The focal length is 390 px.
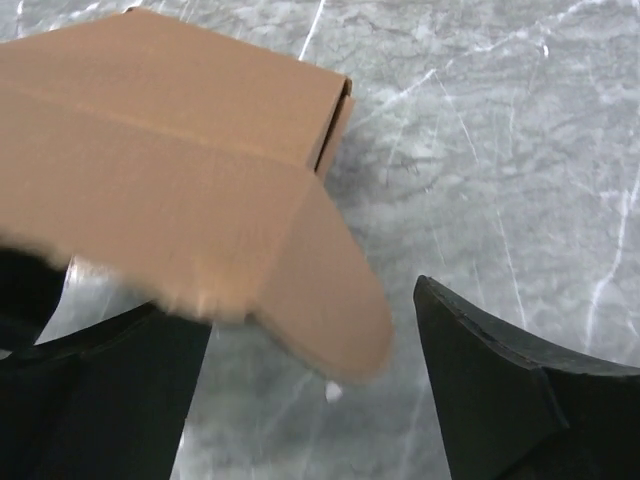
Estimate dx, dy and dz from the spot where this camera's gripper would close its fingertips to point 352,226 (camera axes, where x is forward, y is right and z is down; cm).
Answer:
(8.1, 2.0, -2.5)

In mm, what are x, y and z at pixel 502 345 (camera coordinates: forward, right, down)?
(83, 37, 23)

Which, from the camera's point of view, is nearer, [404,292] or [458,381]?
[458,381]

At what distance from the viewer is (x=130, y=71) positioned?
124mm

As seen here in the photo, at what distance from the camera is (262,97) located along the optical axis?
0.137 m

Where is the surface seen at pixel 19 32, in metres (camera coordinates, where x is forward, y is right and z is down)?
(0.233, -0.184, -0.123)

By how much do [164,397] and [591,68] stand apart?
0.322m

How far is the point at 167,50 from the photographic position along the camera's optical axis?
0.475ft

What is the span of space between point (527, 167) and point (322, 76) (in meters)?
0.152

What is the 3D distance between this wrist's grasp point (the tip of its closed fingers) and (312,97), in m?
0.073

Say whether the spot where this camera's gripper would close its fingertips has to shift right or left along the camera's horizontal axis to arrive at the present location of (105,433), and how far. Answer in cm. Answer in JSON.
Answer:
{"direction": "left", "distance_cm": 4.0}

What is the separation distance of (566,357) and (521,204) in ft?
0.616

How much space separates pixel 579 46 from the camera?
272 millimetres

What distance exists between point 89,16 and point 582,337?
356 mm

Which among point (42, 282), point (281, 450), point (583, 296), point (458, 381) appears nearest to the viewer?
point (458, 381)

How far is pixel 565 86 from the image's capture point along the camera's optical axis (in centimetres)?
26.4

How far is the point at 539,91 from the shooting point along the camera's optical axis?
26.1cm

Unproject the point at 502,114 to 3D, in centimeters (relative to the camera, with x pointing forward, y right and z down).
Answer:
(25.5, 11.4, -8.0)

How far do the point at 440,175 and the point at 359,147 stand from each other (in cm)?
5.3

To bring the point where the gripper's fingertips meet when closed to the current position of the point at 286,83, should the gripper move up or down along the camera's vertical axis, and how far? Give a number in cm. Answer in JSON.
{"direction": "up", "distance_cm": 8.0}

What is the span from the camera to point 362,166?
23.8 cm

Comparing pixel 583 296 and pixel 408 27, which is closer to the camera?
pixel 583 296

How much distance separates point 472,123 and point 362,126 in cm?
7.2

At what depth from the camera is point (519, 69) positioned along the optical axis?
263 mm

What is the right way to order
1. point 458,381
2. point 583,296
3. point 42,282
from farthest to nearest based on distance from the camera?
1. point 583,296
2. point 42,282
3. point 458,381

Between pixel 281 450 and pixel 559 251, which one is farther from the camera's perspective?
pixel 559 251

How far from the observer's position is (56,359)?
7.2 cm
